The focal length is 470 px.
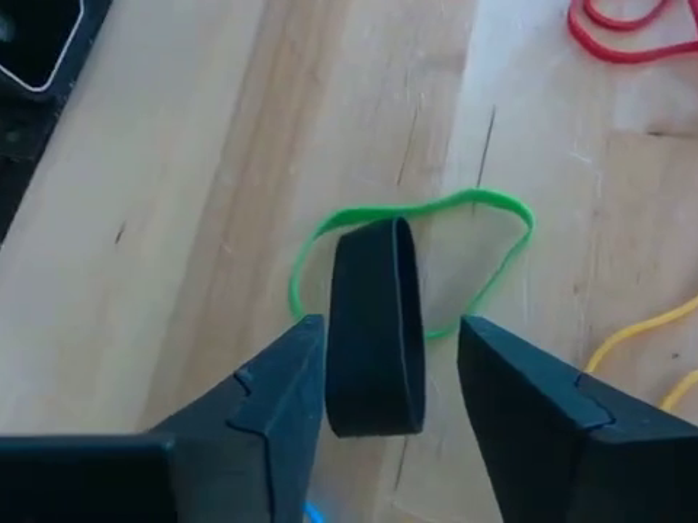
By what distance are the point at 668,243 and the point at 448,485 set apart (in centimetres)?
8.7

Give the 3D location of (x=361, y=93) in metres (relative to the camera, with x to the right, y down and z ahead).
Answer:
(0.004, -0.055, 0.155)

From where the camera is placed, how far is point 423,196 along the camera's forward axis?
141mm

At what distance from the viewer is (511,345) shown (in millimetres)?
89

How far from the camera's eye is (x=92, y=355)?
144 millimetres

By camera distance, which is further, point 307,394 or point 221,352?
point 221,352

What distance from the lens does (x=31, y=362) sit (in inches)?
5.76

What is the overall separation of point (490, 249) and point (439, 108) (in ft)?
0.16

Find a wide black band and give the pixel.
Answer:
[372,327]

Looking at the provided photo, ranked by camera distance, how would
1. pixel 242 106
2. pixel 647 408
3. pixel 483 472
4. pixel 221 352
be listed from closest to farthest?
pixel 647 408, pixel 483 472, pixel 221 352, pixel 242 106

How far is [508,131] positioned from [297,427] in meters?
0.11

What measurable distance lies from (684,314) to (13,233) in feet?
0.68

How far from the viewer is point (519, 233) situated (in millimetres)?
133

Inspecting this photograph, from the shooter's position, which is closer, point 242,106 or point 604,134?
point 604,134

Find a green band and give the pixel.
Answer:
(477,196)

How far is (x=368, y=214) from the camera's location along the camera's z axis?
0.14m

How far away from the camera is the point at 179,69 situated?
17.1 centimetres

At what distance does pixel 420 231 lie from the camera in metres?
0.14

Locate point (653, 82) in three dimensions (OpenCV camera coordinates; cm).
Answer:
(9.2, -5.4, 13.9)
